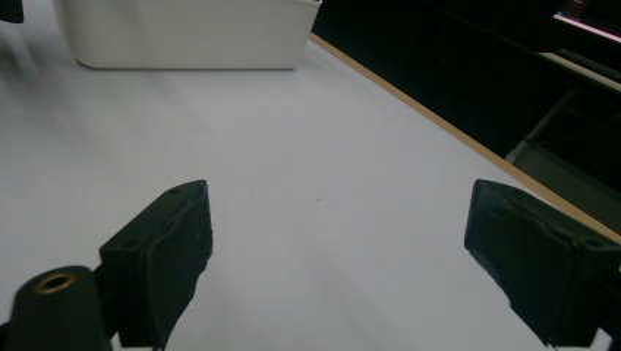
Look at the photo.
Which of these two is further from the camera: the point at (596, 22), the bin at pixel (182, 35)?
I'd go with the point at (596, 22).
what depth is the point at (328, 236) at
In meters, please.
The depth is 0.233 meters.
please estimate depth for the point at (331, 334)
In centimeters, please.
Roughly 17.7 centimeters from the viewpoint.
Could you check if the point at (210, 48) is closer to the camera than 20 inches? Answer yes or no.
Yes
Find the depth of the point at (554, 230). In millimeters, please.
About 67 millimeters.
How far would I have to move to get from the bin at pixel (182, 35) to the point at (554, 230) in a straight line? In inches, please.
My estimate is 13.7 inches.
